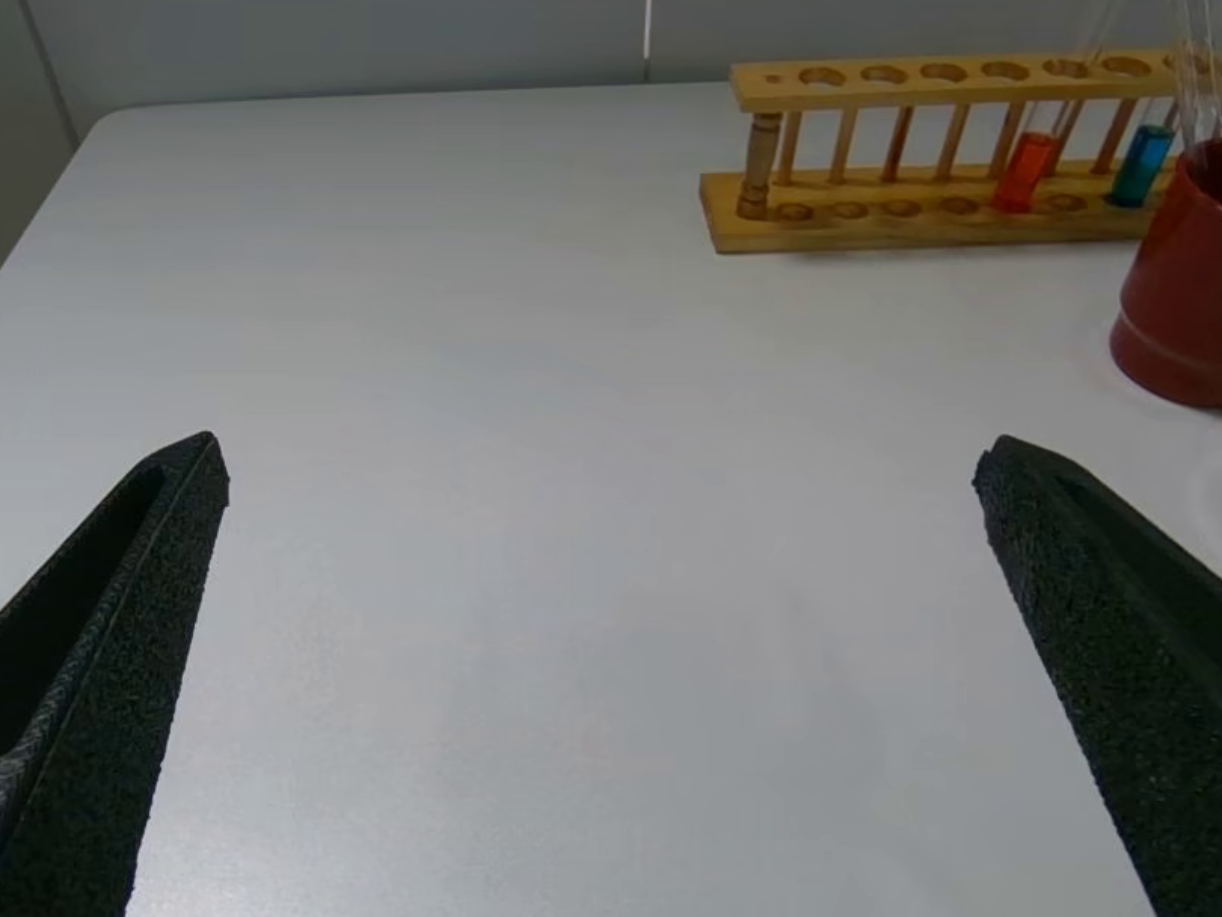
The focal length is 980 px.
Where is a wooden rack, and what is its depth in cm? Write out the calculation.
Location: (898, 202)
Opposite edges: (934, 56), (941, 244)
Apparent size = sqrt((941 - 934)^2 + (244 - 56)^2) = 188 px
Real size: about 9.3 cm
Distance from the camera = focal length * real size / apparent size = 980 * 9.3 / 188 = 48.5 cm
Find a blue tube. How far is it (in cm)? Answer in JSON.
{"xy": [1153, 139], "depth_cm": 50.1}
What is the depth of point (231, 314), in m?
0.492
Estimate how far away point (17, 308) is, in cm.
50.6
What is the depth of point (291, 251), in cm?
53.0
